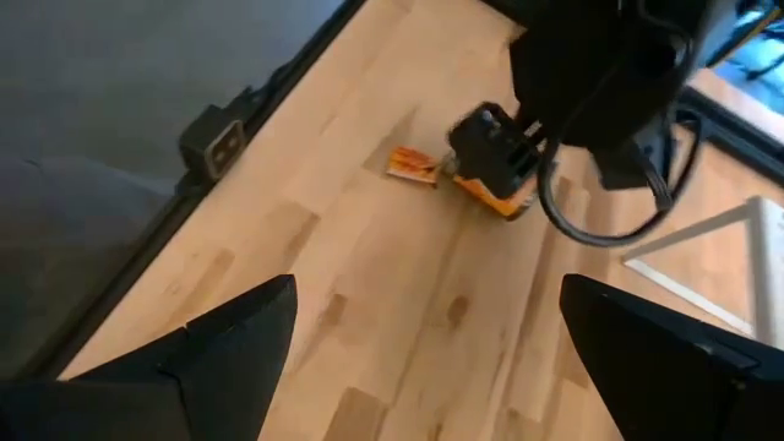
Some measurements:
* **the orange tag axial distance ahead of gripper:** 13 inches
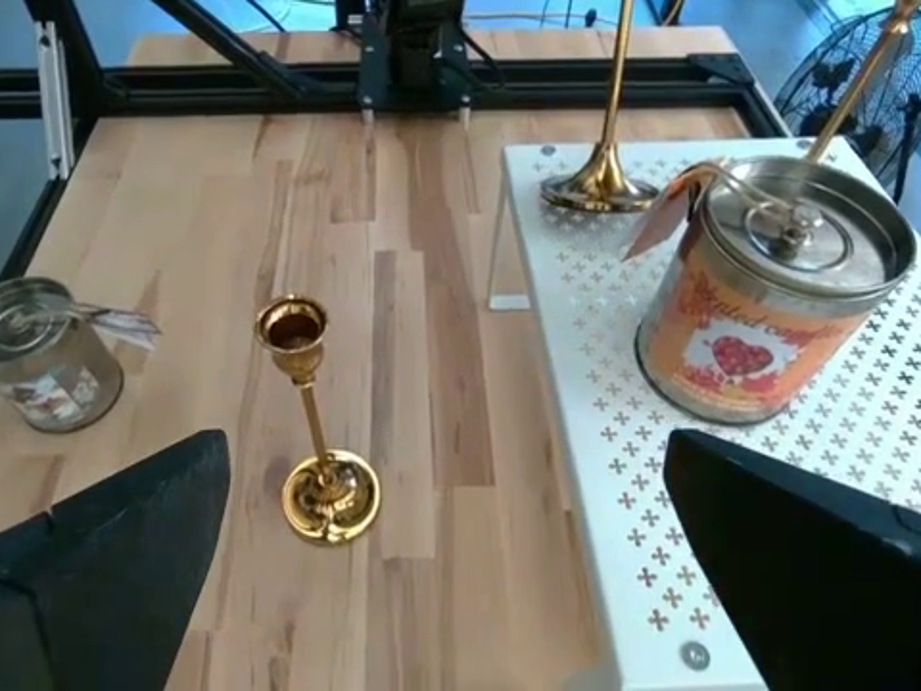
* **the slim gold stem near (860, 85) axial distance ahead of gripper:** 9 inches
